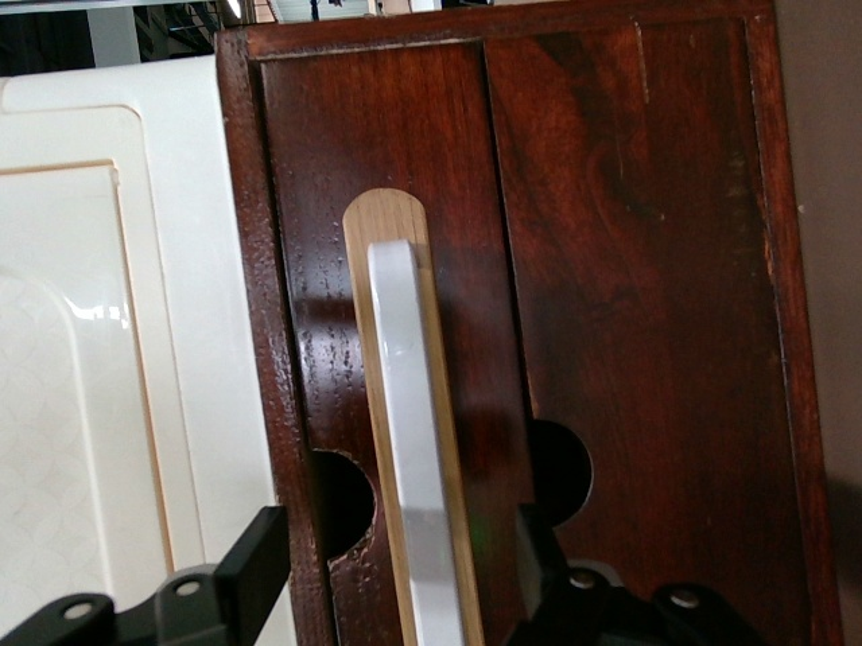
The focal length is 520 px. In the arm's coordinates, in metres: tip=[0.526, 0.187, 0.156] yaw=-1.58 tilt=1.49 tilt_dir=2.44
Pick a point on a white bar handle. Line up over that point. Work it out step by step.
White bar handle: pixel (419, 458)
Spot straight below the gripper: (410, 495)
Gap right in the picture: about -0.009 m
Gap up in the picture: about 0.010 m
Picture right, in the arm's axes = (cos(yaw), sin(yaw)) = (cos(-1.58), sin(-1.58)) = (-0.009, -1.000)
Picture up, in the arm's axes = (-sin(yaw), cos(yaw)) = (1.000, -0.009)
Move = gap right * picture right + gap up * picture up = -0.009 * (-0.009, -1.000) + 0.010 * (1.000, -0.009) = (0.010, 0.009) m
New position = tip + move = (0.526, 0.187) + (0.010, 0.009) = (0.536, 0.196) m
Distance to move = sqrt(0.010^2 + 0.009^2) = 0.013 m
Lined up before the move (within 0.02 m)? 0.013 < 0.02, so yes
